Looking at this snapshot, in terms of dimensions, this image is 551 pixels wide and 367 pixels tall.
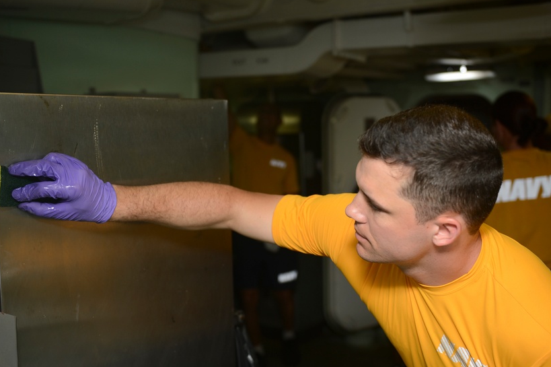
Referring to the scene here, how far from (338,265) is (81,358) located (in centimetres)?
72

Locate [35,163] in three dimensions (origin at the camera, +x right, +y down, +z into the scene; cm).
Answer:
(-49, -4, 119)

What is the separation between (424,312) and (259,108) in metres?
2.87

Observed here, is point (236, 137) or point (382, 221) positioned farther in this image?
point (236, 137)

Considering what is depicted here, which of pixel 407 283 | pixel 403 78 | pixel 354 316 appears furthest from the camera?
pixel 403 78

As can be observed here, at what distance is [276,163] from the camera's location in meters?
3.90

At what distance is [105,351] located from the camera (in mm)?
1408

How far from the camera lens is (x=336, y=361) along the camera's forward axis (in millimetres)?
3847

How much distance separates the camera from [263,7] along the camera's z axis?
3.11 meters

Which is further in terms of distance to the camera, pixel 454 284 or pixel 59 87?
pixel 59 87

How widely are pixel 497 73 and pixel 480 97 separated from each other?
226mm

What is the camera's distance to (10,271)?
1.20 meters

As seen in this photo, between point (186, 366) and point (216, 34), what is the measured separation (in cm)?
280

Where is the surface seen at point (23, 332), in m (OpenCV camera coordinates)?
(-0.54, 0.32, 1.24)

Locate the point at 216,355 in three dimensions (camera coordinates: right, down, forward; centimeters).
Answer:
(-18, 52, 172)

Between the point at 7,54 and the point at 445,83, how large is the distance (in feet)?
11.8

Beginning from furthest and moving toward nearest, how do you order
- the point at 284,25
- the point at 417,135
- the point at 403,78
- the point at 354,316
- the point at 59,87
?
the point at 403,78, the point at 354,316, the point at 284,25, the point at 59,87, the point at 417,135

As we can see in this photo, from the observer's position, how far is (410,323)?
1397 millimetres

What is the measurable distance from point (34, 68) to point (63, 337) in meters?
1.37

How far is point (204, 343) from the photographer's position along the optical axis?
168 cm

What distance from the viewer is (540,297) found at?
1.18m

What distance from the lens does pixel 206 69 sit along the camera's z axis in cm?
371

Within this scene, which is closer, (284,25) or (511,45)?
(511,45)
